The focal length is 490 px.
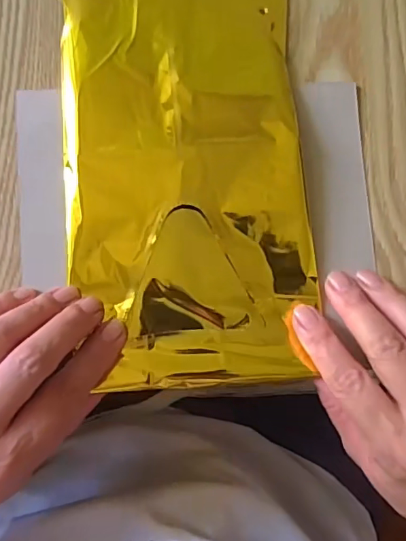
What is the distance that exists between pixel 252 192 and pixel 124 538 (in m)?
0.23

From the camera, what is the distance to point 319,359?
25.0cm

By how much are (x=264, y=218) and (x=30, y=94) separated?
14.5 cm

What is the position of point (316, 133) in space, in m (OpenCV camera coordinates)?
(0.065, -0.078, 0.283)

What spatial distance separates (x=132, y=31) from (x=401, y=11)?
0.17 m

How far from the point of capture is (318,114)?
28.5 cm

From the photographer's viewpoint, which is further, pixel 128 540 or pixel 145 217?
pixel 128 540

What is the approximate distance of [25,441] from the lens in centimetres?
21.4

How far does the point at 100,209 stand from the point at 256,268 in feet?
0.29

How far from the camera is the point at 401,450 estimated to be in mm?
226

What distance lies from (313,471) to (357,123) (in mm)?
267

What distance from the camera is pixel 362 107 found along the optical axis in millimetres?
291

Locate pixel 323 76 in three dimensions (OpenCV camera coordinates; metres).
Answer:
(0.070, -0.113, 0.291)

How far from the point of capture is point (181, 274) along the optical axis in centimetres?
26.2

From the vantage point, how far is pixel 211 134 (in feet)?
0.87

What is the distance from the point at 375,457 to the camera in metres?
0.23

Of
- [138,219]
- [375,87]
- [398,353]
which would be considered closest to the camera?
[398,353]

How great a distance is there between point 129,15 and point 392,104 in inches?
6.27

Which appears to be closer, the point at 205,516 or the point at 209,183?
the point at 209,183

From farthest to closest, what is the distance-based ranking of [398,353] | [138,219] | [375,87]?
[375,87]
[138,219]
[398,353]

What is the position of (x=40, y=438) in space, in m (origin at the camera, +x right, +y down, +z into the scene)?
(-0.073, 0.076, 0.219)

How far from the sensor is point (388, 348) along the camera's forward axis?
0.778ft
